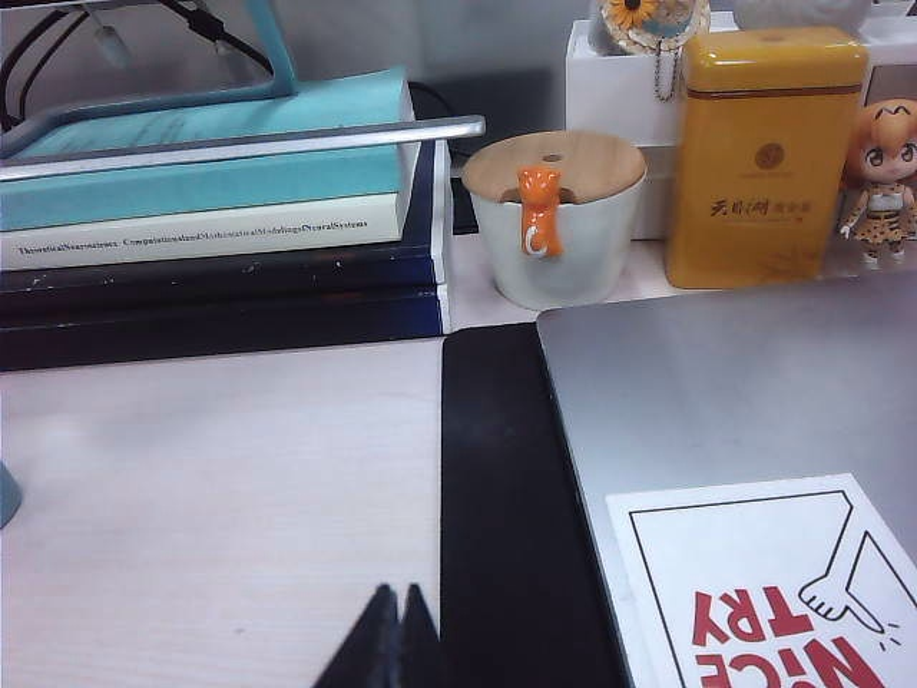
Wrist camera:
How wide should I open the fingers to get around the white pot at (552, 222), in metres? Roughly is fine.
0.09

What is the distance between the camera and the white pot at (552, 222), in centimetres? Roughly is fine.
34

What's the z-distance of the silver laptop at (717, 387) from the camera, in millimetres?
299

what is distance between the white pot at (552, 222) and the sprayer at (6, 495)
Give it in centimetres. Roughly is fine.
29

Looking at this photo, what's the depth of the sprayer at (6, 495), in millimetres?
294

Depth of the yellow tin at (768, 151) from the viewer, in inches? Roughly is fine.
13

